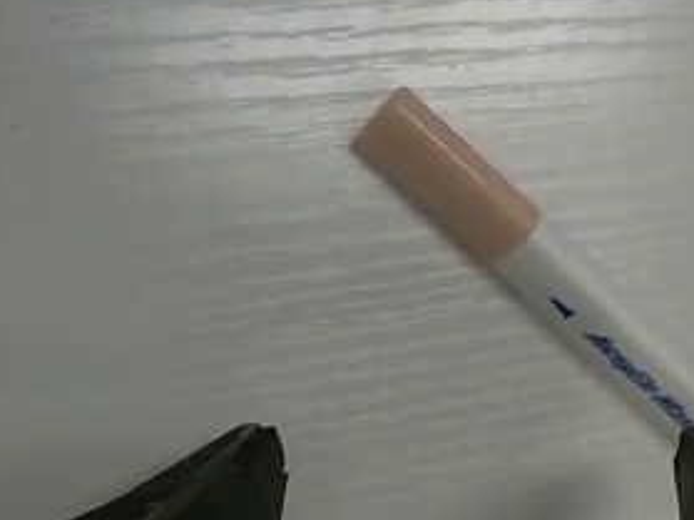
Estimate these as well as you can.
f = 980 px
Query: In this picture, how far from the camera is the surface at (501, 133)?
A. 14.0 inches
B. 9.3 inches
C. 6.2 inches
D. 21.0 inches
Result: C
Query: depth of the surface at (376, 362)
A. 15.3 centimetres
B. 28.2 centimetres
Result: A
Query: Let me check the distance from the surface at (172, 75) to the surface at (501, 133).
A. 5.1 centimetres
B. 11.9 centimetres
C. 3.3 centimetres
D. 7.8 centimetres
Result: A
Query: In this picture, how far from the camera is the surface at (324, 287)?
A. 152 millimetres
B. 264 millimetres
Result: A
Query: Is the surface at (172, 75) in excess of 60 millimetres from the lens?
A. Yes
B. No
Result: A
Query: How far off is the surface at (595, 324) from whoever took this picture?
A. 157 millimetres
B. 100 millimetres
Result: A
